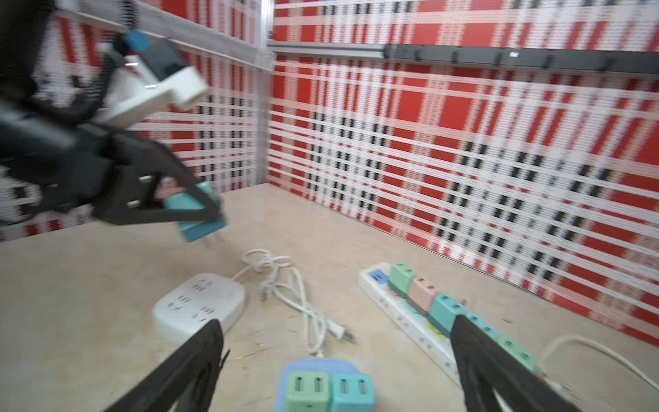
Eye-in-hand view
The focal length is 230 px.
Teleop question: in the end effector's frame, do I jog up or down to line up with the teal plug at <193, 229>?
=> Shift down.
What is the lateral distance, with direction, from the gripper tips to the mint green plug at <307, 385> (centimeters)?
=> Looks like 2.3 cm left.
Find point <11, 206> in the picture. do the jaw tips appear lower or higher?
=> In the picture, the jaw tips appear lower than point <11, 206>.
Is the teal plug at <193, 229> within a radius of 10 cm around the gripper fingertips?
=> No
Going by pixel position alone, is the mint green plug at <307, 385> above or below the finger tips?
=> In the picture, the mint green plug at <307, 385> is below the finger tips.
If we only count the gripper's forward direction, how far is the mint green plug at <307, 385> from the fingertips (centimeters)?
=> Looks like 5.8 cm.
